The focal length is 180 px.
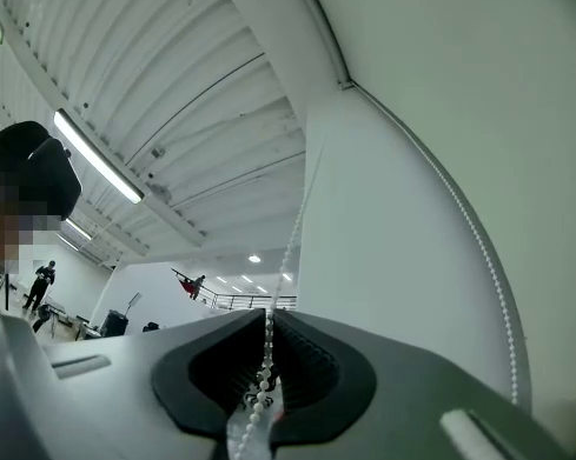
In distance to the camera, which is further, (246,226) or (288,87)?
(246,226)

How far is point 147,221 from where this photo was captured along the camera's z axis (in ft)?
7.333

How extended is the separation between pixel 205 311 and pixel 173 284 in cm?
131.0

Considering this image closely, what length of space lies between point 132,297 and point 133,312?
397 millimetres

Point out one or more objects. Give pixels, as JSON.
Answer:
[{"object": "bead chain", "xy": [290, 238]}]

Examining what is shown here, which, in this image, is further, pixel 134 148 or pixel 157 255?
pixel 157 255

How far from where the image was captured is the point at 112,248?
3.339m

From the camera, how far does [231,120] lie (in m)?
1.078

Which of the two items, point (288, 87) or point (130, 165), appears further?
point (130, 165)

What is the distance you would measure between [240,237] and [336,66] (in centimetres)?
180.7

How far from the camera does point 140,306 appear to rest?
3.464 meters

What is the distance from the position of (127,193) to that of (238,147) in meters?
1.160

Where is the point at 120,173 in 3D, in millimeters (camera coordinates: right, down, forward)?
(-1468, -501, 1137)

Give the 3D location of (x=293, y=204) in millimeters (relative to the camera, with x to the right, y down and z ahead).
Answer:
(58, -250, 1694)

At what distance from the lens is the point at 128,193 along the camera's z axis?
1.268 meters

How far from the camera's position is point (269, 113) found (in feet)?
3.385

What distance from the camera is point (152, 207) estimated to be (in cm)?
170.0

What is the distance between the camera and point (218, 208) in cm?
185.7
